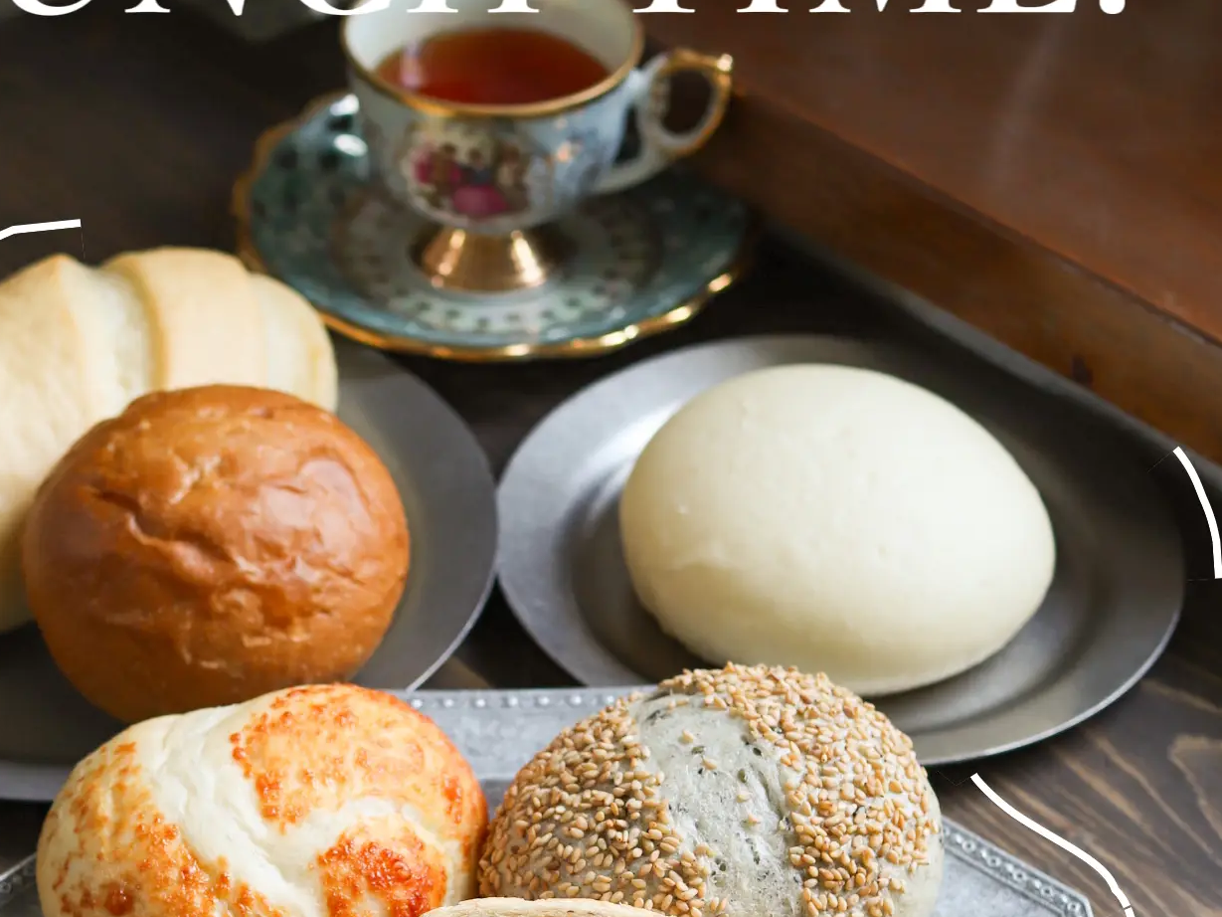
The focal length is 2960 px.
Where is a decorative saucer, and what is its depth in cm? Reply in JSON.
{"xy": [412, 313], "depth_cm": 81.7}
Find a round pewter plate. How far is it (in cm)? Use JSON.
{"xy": [15, 670], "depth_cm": 72.7}
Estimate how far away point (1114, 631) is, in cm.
71.0
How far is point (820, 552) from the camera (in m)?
0.683
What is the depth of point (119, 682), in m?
0.685
